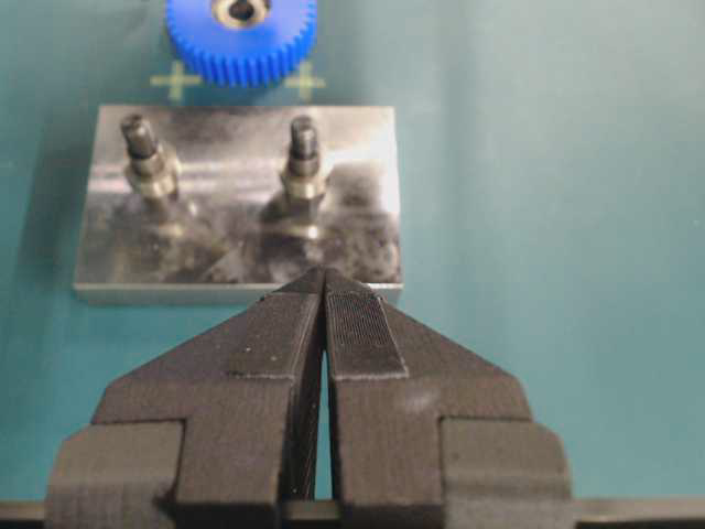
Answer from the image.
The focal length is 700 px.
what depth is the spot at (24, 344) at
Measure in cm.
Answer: It's roughly 29.5 centimetres from the lens.
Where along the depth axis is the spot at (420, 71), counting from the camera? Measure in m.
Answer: Roughly 0.360 metres from the viewpoint.
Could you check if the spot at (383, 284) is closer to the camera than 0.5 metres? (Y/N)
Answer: Y
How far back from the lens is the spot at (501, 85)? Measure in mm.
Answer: 358 millimetres, roughly.
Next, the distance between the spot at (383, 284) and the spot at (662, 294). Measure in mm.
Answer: Approximately 127 millimetres.
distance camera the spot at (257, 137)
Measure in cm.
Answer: Depth: 31.3 centimetres.
